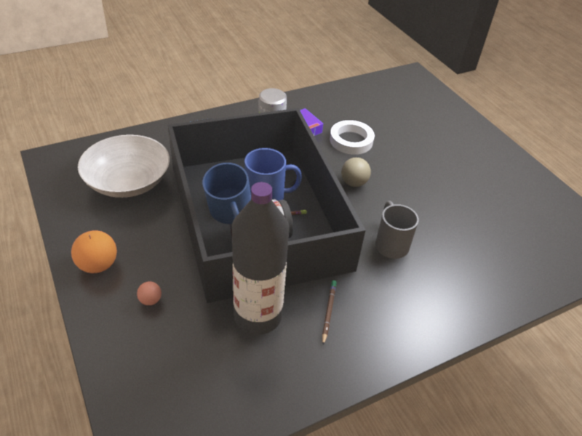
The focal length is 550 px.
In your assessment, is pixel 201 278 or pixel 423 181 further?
pixel 423 181

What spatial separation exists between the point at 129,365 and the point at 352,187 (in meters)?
0.627

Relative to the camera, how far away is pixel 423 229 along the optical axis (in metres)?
1.192

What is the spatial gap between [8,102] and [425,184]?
2.080m

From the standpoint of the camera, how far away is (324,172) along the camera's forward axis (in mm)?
1152

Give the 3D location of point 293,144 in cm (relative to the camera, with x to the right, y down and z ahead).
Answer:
(0.6, -17.7, 134.0)

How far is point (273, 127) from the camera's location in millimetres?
1284

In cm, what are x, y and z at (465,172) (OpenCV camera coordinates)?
(42.3, -11.0, 133.7)

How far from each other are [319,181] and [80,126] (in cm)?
162.4

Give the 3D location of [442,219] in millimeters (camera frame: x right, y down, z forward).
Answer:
(334, 2, 1219)

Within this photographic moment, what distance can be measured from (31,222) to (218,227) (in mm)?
1178

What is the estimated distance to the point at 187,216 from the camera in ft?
3.652

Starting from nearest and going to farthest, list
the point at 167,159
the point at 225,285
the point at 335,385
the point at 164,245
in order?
the point at 335,385 < the point at 225,285 < the point at 164,245 < the point at 167,159

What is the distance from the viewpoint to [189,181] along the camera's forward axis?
4.107 feet

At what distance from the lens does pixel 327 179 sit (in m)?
1.146

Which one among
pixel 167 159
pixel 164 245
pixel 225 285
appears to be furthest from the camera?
pixel 167 159

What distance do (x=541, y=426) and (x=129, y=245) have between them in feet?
4.167

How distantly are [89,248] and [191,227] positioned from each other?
0.614 ft

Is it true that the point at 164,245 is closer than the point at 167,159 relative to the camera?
Yes

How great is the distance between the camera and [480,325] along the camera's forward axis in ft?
3.367

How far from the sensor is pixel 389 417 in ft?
5.187

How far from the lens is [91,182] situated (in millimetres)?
1199

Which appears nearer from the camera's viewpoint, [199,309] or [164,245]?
[199,309]
